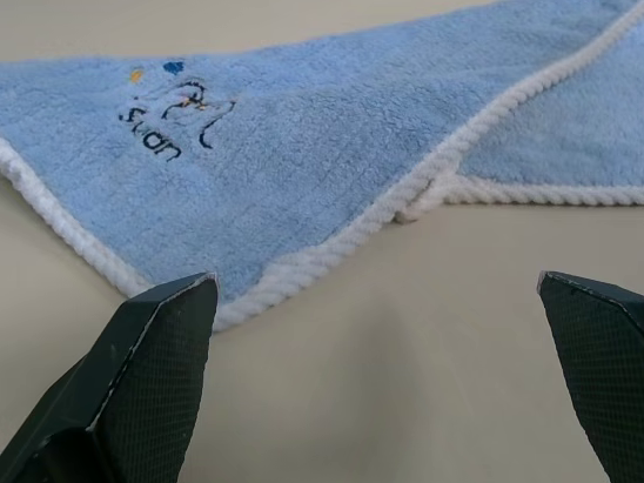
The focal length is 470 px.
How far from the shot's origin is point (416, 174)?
179 mm

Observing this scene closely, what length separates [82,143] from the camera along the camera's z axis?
196mm

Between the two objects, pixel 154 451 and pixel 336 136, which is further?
pixel 336 136

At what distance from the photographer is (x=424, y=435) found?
12.9 centimetres

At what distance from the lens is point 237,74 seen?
0.737ft

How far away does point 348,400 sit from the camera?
13.7cm

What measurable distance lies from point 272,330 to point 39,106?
0.143 metres

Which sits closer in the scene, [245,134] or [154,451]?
[154,451]

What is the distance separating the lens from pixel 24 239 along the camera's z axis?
0.180 meters

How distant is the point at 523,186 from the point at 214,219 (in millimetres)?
124

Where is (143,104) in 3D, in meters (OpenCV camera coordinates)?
(-0.079, -0.061, 0.208)

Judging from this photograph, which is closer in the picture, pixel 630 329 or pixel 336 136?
pixel 630 329

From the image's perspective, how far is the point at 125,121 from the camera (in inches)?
7.97

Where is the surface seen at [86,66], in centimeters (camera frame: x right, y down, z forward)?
(-10.7, -8.0, 21.5)

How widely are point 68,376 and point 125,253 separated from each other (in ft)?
0.377

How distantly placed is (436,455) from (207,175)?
133mm

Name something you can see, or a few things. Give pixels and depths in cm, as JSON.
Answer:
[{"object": "towel", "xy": [348, 128], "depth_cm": 19.1}]

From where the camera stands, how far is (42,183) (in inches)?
7.45
